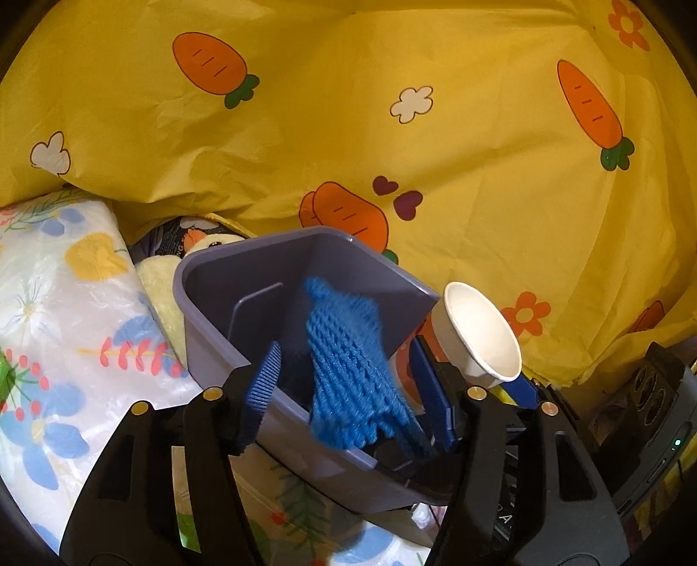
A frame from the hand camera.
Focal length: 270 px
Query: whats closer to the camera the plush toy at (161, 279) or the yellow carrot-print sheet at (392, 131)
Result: It looks like the plush toy is nearer.
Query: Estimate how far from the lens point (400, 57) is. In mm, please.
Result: Its depth is about 285 mm.
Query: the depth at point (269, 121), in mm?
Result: Roughly 380 mm from the viewpoint.
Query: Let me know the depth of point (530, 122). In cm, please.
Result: Roughly 23.8 cm.
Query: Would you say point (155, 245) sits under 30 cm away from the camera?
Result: no
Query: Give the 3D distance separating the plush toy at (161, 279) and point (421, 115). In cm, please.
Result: approx 39.6 cm
